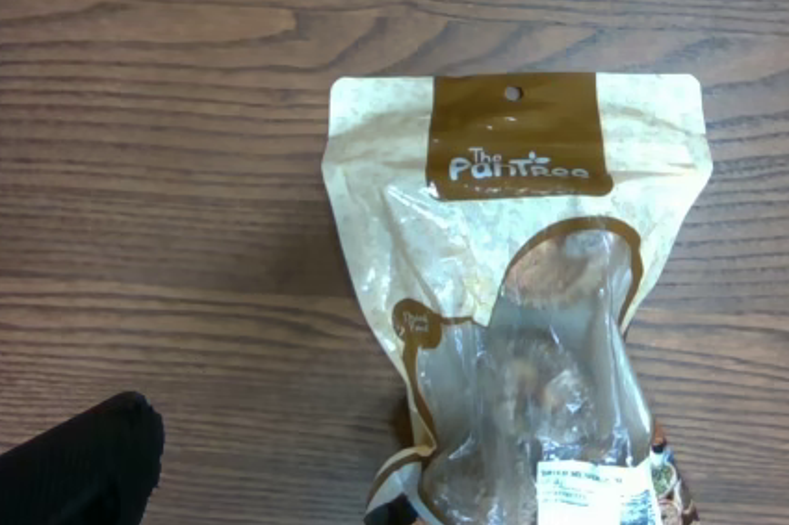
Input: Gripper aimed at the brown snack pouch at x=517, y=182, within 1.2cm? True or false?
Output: false
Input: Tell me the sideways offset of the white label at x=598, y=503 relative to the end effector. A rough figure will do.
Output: 5cm to the right
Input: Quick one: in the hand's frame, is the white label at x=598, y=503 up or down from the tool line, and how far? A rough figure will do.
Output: 13cm down
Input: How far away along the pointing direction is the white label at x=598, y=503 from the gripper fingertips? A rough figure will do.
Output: 9cm
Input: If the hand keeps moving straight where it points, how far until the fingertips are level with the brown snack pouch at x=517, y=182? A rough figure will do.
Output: 14cm
